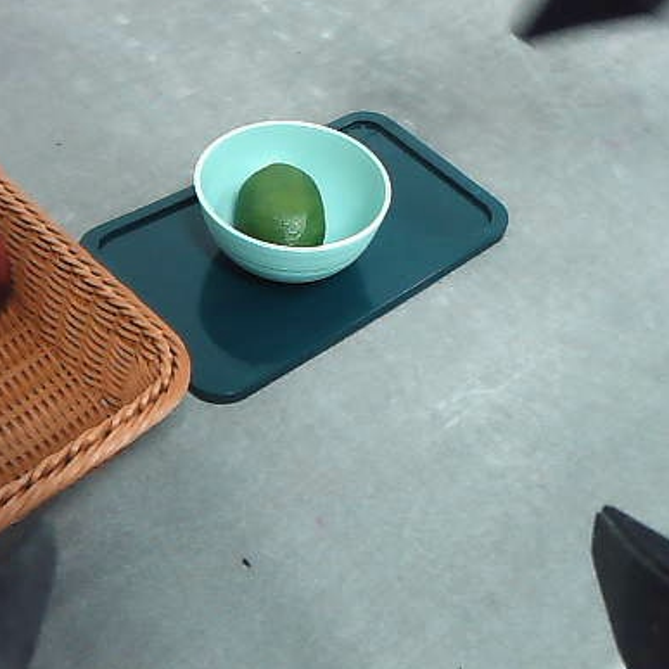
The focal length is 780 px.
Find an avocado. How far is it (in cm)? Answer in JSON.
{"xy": [282, 206], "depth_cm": 48.3}
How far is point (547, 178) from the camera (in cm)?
59.8
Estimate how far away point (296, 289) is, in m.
0.504
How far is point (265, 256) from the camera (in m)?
0.464
